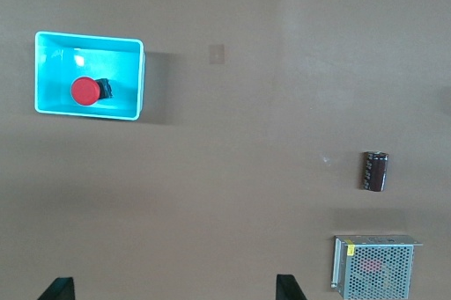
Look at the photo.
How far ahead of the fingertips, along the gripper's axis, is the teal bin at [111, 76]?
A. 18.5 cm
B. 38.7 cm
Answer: B
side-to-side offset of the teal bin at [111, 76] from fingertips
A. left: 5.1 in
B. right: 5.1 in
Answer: A
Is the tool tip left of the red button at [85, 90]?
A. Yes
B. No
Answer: B
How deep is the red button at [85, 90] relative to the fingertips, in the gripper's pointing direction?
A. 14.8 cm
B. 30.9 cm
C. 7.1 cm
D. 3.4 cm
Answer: B
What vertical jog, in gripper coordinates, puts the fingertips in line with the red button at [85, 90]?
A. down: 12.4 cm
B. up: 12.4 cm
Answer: B
